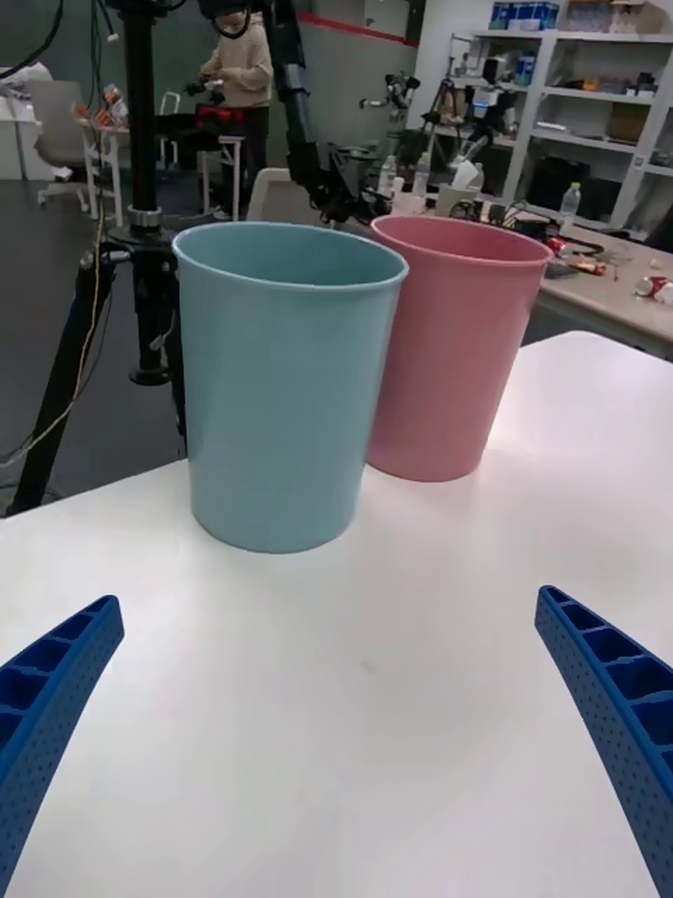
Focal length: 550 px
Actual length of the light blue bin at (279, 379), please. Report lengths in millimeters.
266 millimeters
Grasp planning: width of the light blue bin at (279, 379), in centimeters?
14.5 centimeters
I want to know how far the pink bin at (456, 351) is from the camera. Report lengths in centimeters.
47.0 centimeters
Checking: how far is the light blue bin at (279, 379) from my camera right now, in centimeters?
35.5 centimeters
